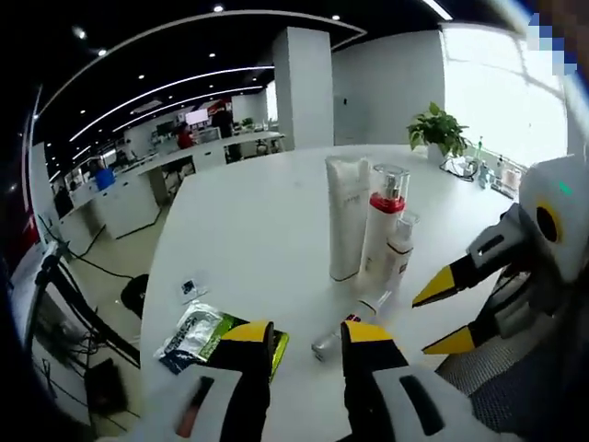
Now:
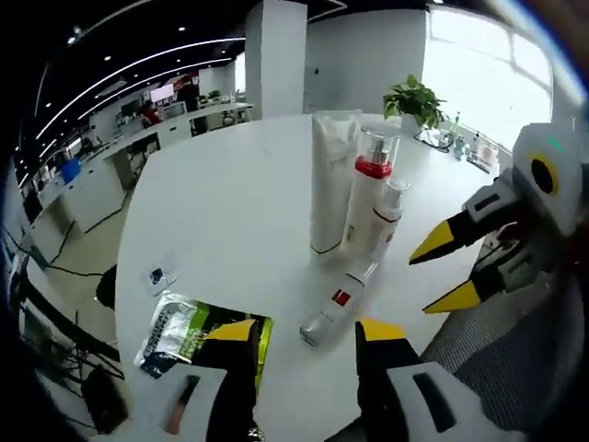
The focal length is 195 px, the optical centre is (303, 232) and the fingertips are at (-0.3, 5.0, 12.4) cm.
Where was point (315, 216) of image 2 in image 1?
[332, 248]
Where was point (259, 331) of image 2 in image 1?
[275, 340]
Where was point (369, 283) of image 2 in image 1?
[381, 310]
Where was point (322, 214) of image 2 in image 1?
[338, 246]
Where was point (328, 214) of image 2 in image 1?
[344, 246]
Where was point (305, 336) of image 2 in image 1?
[316, 352]
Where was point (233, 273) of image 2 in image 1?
[259, 292]
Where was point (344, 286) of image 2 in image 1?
[356, 312]
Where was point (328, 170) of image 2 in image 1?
[342, 208]
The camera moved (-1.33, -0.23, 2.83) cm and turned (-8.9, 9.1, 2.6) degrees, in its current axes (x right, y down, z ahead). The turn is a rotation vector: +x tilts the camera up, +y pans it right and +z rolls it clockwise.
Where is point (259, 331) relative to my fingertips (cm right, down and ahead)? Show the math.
In image 1: (275, 340)
Lens distortion: too large to triangulate
Depth by eye: about 18.7 cm
Right of the camera: about -4.7 cm
Down from the camera: about 10.6 cm
From the fingertips = (right, down, depth) - fingertips = (-4.7, 10.6, 18.7) - (-0.3, 5.0, 12.4) = (-4.4, 5.6, 6.3) cm
Between the fingers? no
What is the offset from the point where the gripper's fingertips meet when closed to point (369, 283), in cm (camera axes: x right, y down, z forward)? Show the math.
In image 1: (381, 310)
Lens distortion: too large to triangulate
Depth by eye: about 23.3 cm
Right of the camera: about 8.4 cm
Down from the camera: about 6.4 cm
From the fingertips = (right, down, depth) - fingertips = (8.4, 6.4, 23.3) - (-0.3, 5.0, 12.4) = (8.7, 1.4, 10.9) cm
Between the fingers? no
